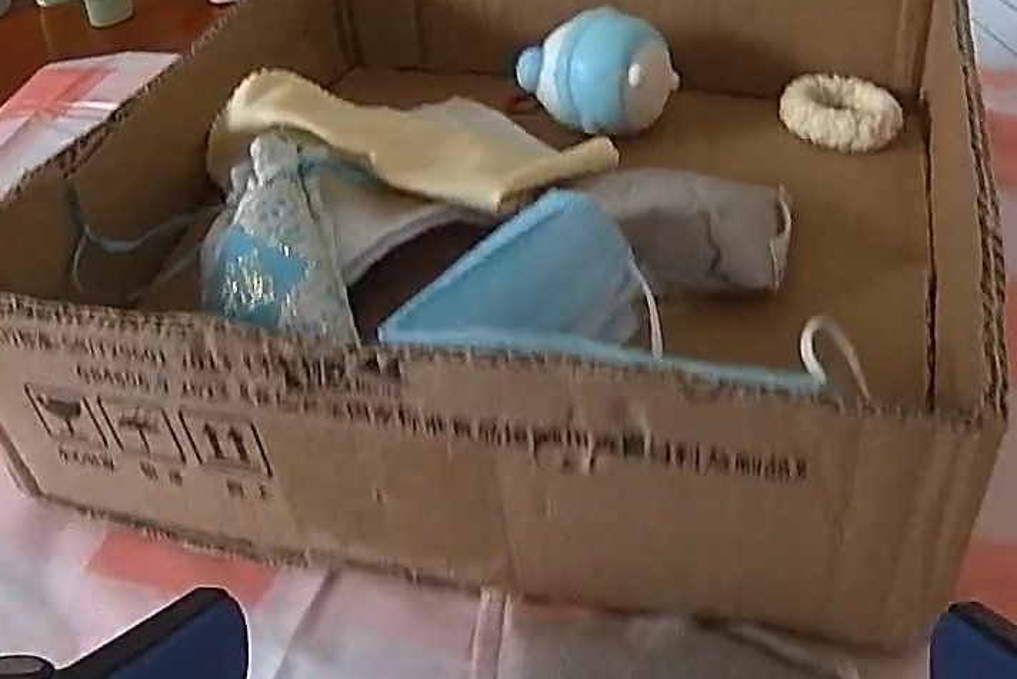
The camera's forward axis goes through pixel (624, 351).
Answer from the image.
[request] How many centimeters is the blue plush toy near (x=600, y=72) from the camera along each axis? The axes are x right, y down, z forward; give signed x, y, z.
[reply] (0.0, -9.5, 34.8)
